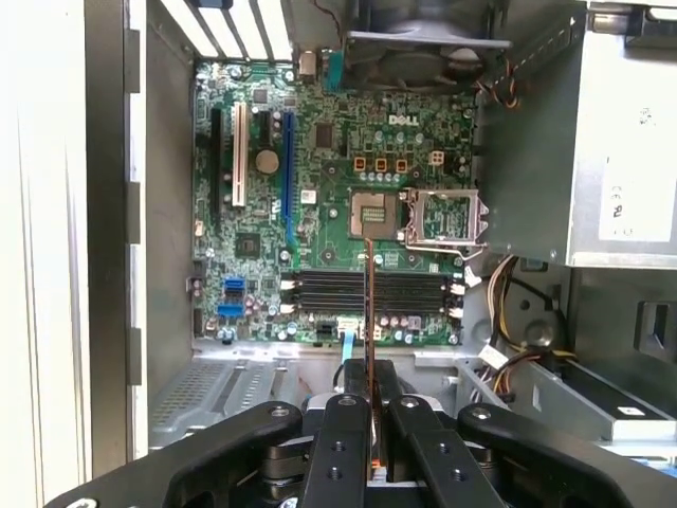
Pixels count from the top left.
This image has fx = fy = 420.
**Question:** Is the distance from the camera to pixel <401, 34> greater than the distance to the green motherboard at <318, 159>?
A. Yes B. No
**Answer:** B. No

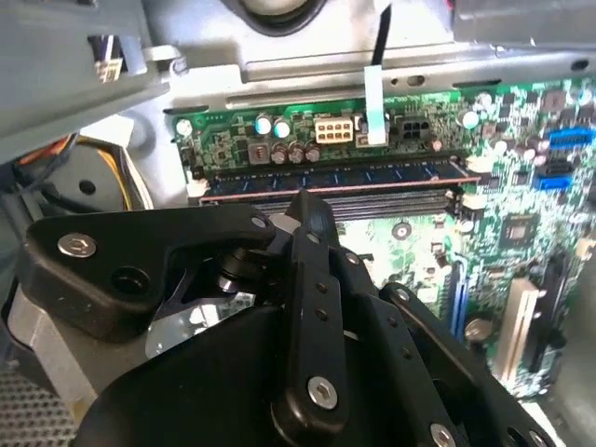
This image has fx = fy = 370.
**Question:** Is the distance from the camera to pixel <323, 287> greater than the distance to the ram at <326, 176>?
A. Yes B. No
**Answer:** B. No

